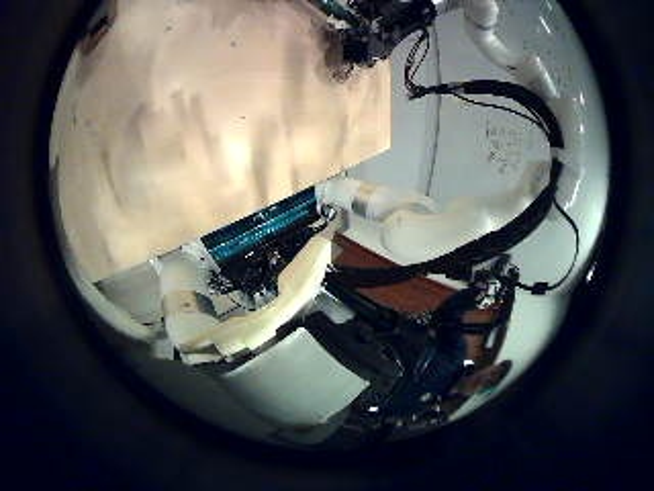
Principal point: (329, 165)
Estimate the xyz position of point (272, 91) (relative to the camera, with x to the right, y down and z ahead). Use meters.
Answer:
(-0.108, -0.143, 0.269)

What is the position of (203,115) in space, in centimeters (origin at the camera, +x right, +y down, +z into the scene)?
(-19.7, -7.8, 19.2)

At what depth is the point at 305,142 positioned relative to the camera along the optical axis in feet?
1.162

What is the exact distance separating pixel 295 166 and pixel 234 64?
0.239 metres

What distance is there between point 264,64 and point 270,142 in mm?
151

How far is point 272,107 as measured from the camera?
27.8cm

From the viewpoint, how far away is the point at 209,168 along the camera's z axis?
21.6cm

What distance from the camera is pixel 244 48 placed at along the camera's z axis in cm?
20.6

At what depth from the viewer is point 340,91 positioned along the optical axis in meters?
0.403

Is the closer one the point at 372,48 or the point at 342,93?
the point at 372,48

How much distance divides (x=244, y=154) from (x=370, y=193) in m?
0.296

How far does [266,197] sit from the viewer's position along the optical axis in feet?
1.006

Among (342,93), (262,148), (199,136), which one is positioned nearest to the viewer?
(199,136)

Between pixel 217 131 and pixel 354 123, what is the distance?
382 mm

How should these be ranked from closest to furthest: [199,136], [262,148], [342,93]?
1. [199,136]
2. [262,148]
3. [342,93]

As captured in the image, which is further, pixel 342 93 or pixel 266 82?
pixel 342 93

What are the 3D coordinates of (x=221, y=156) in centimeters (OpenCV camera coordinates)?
(-18.1, -1.6, 22.8)

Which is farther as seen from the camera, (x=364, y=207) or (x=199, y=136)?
(x=364, y=207)

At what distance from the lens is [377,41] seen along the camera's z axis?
0.246 metres

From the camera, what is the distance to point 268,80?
257 mm

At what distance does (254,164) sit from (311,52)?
0.925 feet

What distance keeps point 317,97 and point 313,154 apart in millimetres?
140

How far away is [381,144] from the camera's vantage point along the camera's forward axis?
0.658 metres
